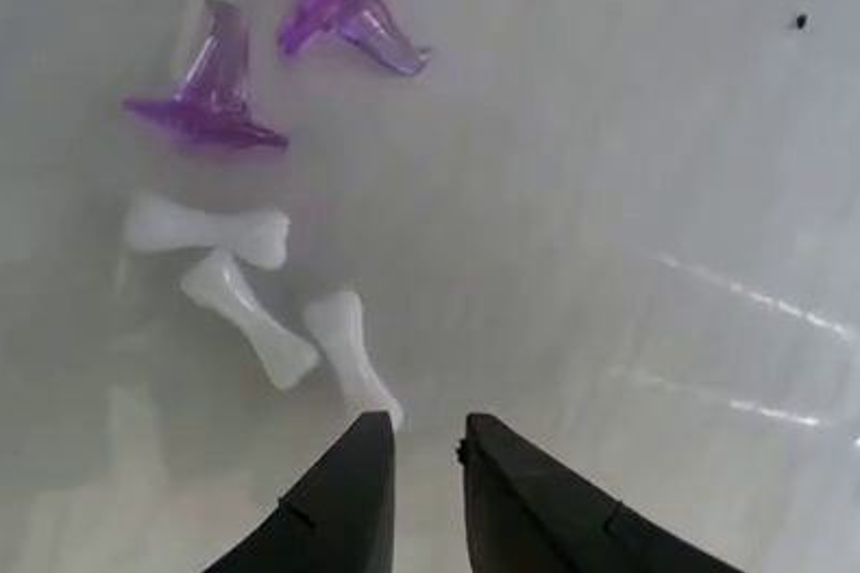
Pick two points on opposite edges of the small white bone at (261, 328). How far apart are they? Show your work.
Physical size ~ 2.5 cm
Edge pixels: (197, 264), (306, 373)
Apparent size = sqrt((306 - 197)**2 + (373 - 264)**2) = 154 px
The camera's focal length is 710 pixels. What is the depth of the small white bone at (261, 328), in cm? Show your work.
Distance from the camera = focal length * physical size / apparent size = 710 * 2.5 / 154 = 11.5 cm
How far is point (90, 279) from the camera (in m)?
0.110
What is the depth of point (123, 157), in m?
0.107
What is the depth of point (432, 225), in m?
0.118
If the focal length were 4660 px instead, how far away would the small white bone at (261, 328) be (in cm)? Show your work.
Distance from the camera = focal length * physical size / apparent size = 4660 * 2.5 / 154 = 75.6 cm
